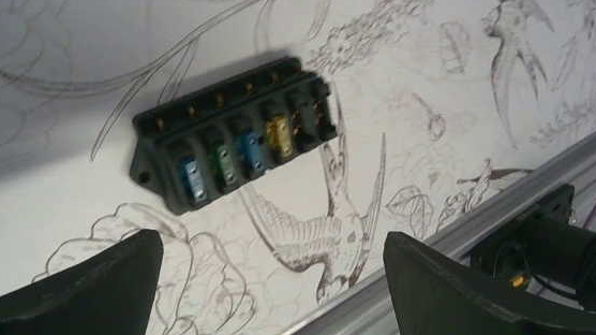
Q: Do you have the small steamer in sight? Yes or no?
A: No
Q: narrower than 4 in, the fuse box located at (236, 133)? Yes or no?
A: Yes
